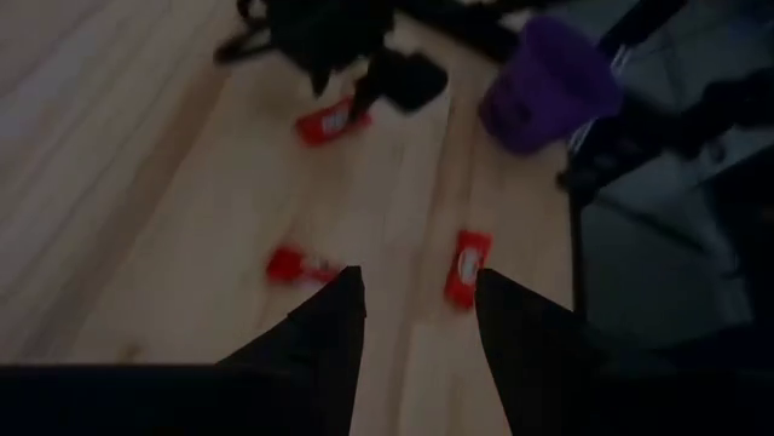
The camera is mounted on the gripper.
Query: Aligning with the purple bucket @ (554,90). Lateral correction? Vertical correction?
Result: 0.171 m to the right, then 0.045 m up
Query: how far do the fingers have to go forward to get to the red candy bar @ (474,242)
Result: 0.301 m
Query: For alignment with the red candy bar @ (474,242), what lateral step should the arm take?
Result: 0.082 m to the right
Query: Camera distance of the purple bucket?
Result: 0.432 m
